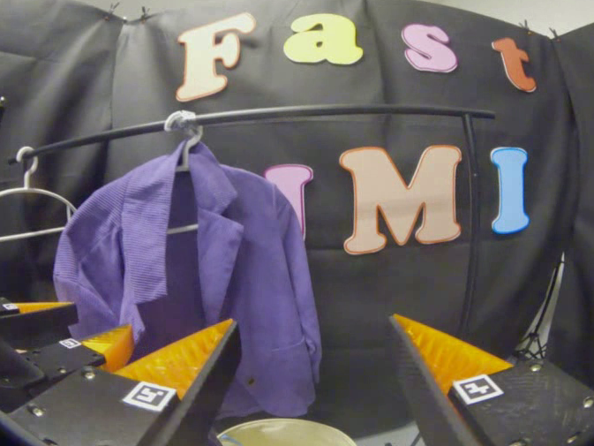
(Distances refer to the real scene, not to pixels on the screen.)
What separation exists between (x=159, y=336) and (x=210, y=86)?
28.28 inches

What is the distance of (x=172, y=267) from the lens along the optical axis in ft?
1.210

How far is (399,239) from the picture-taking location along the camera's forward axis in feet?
2.399

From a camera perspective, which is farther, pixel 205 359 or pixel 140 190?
pixel 140 190

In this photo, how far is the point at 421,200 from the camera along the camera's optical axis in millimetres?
709

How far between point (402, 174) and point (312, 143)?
0.254m

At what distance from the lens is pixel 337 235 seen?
0.741 m

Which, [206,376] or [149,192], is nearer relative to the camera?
[206,376]

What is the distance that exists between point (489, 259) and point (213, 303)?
79.2 centimetres

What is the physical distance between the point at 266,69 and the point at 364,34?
1.133 ft

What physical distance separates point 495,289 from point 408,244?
38.8 centimetres

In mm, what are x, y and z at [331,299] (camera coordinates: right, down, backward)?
(94, 244, -763)

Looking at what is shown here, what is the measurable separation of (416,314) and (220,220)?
67.2cm

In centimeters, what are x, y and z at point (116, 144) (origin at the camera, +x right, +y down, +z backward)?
(-50.0, -23.4, -63.8)

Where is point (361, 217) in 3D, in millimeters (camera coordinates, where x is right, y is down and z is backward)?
(166, -14, -718)

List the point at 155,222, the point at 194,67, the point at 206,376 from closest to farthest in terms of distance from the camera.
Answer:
the point at 206,376 < the point at 155,222 < the point at 194,67

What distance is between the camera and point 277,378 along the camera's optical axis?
508 mm

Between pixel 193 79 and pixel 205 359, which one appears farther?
pixel 193 79

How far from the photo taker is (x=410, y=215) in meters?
0.717

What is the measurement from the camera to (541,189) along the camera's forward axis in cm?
70.5

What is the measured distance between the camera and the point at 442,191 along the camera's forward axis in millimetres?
704

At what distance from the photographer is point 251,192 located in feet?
1.489

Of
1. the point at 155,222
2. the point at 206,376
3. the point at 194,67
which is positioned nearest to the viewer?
the point at 206,376
